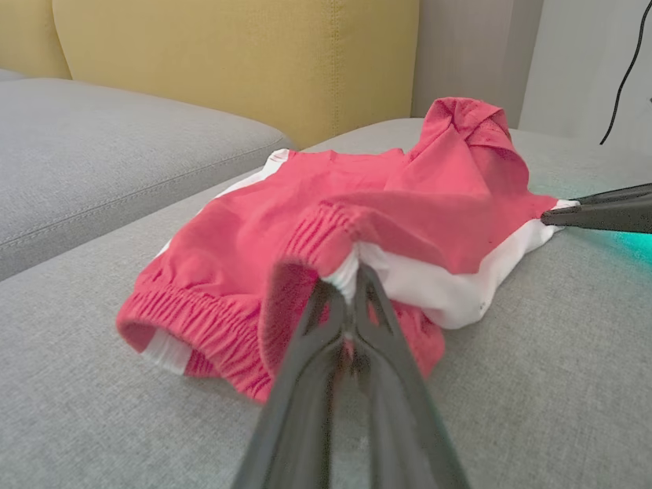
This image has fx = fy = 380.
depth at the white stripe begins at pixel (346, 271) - 3.6 inches.
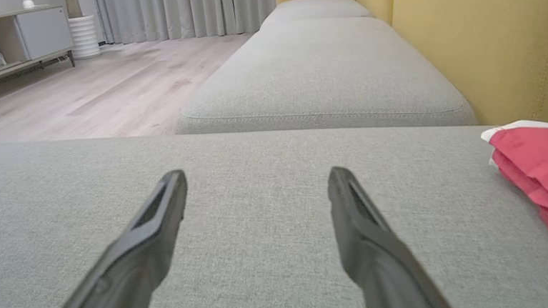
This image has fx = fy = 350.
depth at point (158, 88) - 81.0 inches.
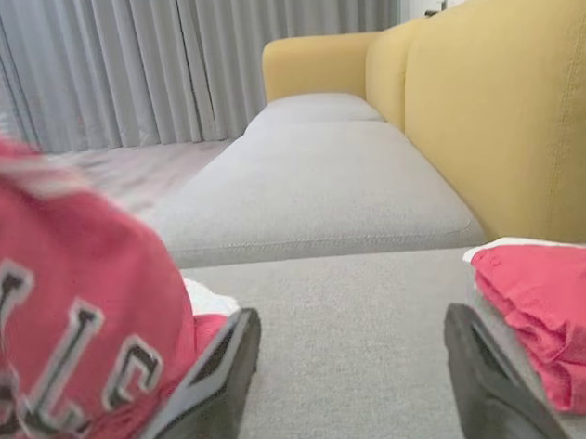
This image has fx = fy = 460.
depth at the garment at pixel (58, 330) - 8.0 inches.
